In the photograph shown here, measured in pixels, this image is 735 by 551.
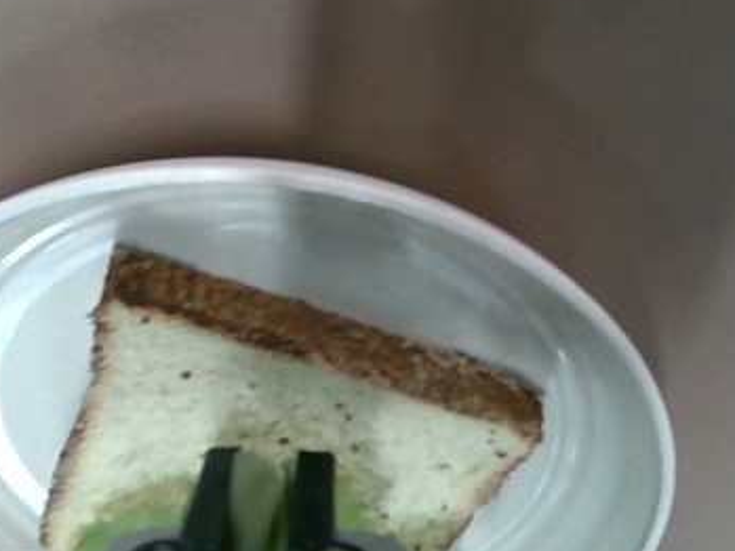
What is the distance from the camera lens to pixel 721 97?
0.530 feet

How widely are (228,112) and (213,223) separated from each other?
0.078 feet

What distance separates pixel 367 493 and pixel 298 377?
4.4 cm

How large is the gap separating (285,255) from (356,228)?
0.02 metres

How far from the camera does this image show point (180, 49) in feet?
0.51

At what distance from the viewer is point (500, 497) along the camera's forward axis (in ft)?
0.74

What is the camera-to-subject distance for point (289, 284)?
0.607 feet

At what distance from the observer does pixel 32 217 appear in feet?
0.52

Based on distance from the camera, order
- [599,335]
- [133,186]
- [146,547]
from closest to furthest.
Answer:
[146,547], [133,186], [599,335]

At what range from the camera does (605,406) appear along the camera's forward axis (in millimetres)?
198

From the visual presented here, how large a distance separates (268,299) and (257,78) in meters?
0.05

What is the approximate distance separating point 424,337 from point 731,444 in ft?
0.31

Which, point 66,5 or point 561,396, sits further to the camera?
point 561,396

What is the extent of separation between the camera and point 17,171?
0.569 feet

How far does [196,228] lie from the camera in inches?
6.71

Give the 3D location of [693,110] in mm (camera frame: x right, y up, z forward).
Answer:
(65, 33, 163)

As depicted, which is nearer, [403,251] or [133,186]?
[133,186]

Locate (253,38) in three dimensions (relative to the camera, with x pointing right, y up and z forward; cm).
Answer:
(-2.2, 4.6, 15.4)

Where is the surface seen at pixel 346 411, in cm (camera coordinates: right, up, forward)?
(-0.5, -3.1, 19.3)

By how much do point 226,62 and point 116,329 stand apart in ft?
0.21

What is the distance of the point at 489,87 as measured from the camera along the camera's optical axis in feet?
0.53

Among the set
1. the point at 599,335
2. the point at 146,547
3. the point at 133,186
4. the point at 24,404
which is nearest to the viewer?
the point at 146,547
